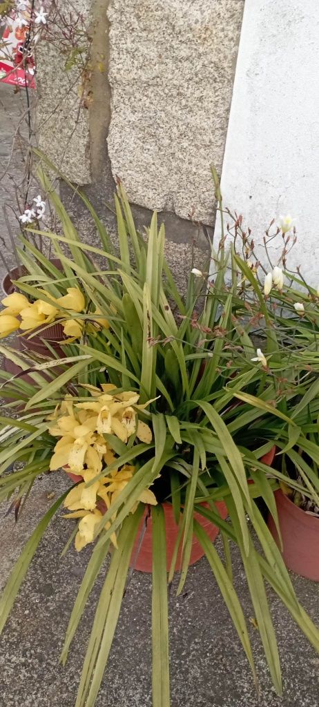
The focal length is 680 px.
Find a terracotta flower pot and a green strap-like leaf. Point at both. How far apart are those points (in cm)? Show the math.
Terracotta flower pot: pixel (170, 535), depth ≈ 116.3 cm
Green strap-like leaf: pixel (258, 601), depth ≈ 97.3 cm
Gap in the image plane ≈ 13.1 cm
Depth gap = 116.3 - 97.3 = 19.0 cm
Distance = √(gap in the image plane² + depth gap²) = √(13.1² + 19.0²) = 23.1 cm
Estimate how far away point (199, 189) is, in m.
1.297
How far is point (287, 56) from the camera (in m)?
1.093
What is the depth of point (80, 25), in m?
1.259
